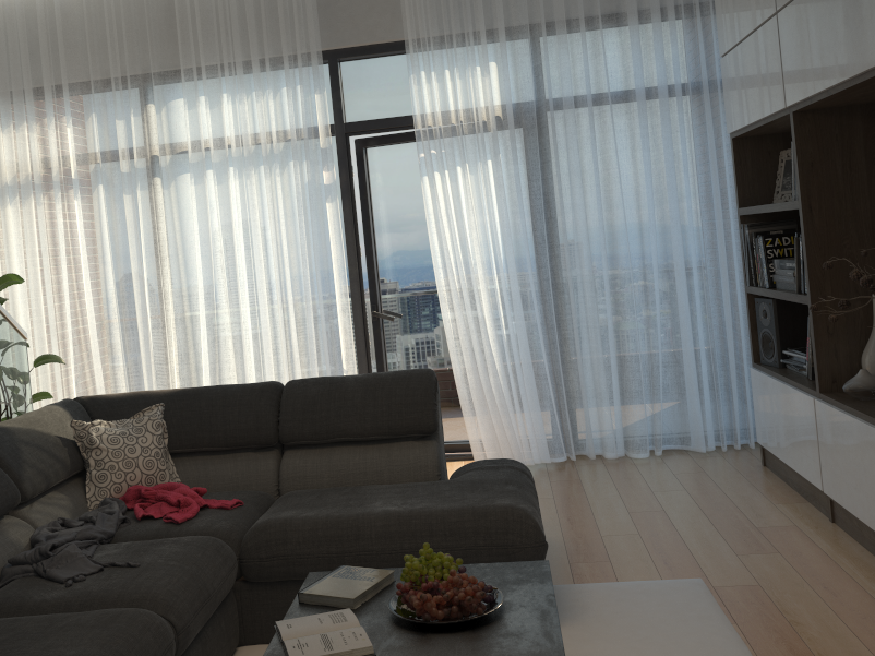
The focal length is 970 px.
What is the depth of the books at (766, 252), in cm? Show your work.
Edge pixels: (771, 223), (771, 289)
Physical size ≈ 33.0 cm
Size in the image = 289 - 223 = 66 px
Distance = focal length · physical size / size in the image = 970 · 33.0 / 66 = 485.0 cm
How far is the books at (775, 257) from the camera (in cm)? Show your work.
Edge pixels: (785, 229), (785, 291)
Physical size ≈ 29.6 cm
Size in the image = 291 - 229 = 62 px
Distance = focal length · physical size / size in the image = 970 · 29.6 / 62 = 463.1 cm
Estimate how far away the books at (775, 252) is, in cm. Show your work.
Edge pixels: (776, 230), (776, 288)
Physical size ≈ 27.4 cm
Size in the image = 288 - 230 = 58 px
Distance = focal length · physical size / size in the image = 970 · 27.4 / 58 = 458.2 cm
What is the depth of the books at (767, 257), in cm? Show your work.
Edge pixels: (774, 229), (774, 288)
Physical size ≈ 28.8 cm
Size in the image = 288 - 229 = 59 px
Distance = focal length · physical size / size in the image = 970 · 28.8 / 59 = 473.5 cm
